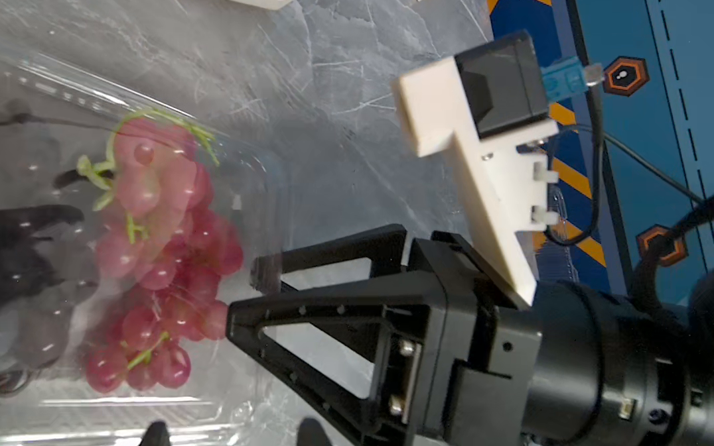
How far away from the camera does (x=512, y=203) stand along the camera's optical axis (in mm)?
189

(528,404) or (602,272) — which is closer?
(528,404)

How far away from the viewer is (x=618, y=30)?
2.071 feet

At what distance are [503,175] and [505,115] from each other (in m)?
0.022

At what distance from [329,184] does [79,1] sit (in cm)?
20.5

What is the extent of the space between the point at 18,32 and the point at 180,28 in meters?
0.095

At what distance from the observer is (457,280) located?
0.182 m

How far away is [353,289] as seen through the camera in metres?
0.175

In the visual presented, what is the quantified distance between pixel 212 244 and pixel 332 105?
19.9 cm

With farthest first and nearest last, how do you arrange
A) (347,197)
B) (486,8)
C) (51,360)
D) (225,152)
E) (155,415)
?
(486,8) → (347,197) → (225,152) → (155,415) → (51,360)

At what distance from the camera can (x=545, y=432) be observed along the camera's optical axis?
0.637 ft

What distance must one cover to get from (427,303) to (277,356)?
0.204ft

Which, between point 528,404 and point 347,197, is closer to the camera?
point 528,404

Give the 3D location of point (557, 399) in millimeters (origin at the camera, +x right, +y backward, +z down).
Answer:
(66, -187, 58)

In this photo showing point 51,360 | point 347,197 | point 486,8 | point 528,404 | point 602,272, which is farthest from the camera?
point 602,272

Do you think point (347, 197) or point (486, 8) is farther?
point (486, 8)

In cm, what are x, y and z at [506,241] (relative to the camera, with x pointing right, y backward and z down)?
(4.9, -17.8, 0.5)

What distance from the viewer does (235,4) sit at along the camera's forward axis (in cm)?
28.8

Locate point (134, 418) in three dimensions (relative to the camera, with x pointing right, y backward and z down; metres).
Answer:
(-0.111, -0.209, 0.093)

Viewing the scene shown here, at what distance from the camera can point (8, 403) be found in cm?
16.2

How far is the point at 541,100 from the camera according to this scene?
0.572ft

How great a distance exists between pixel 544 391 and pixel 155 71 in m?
0.231

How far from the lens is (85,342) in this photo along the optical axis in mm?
161
